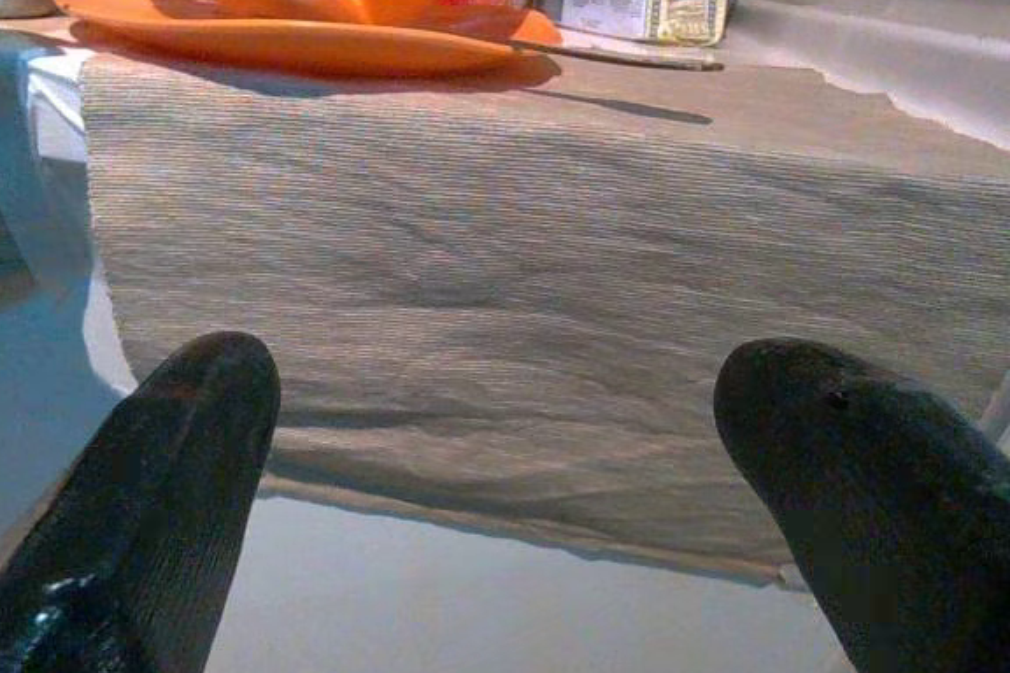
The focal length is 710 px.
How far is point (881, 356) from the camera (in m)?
0.250
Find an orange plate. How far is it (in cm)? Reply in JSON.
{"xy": [458, 46], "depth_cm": 25.1}
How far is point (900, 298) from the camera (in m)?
0.239
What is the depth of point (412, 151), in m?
0.238
